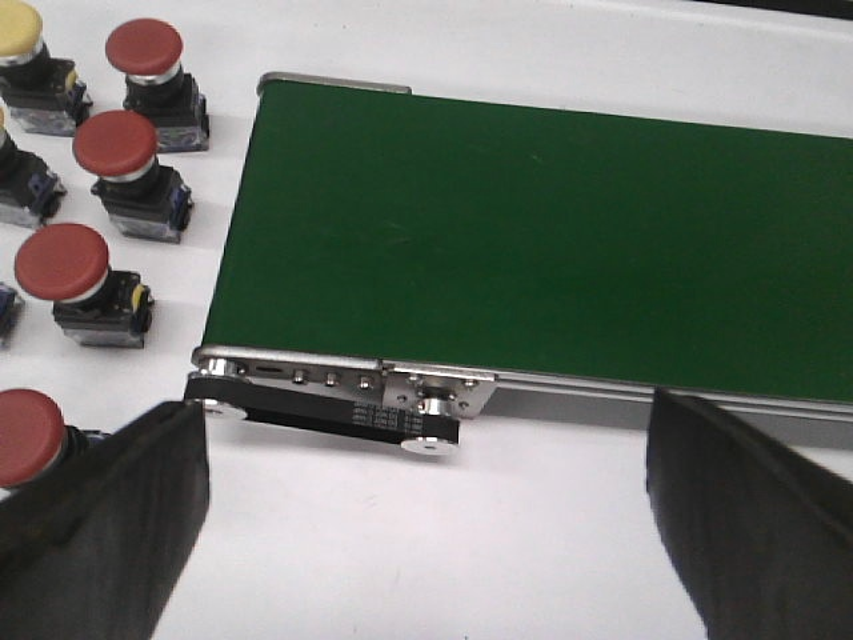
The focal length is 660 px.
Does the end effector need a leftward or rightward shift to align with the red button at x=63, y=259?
Left.
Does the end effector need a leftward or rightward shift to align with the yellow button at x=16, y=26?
Left.
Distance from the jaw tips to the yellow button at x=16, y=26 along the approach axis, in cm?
Approx. 27.1cm.
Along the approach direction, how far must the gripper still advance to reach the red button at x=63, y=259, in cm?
Approx. 17.7cm.
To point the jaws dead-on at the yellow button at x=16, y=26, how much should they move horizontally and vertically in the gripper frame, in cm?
Left: 20.6cm, then up: 8.1cm.
